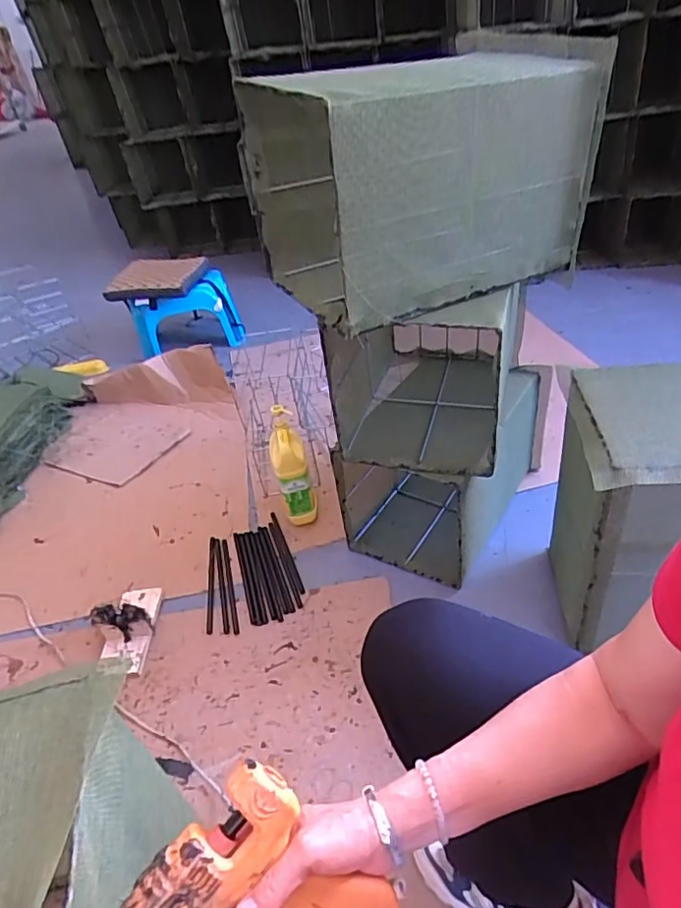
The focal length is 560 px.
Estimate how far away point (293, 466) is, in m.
1.200
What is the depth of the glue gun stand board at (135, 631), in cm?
106.0
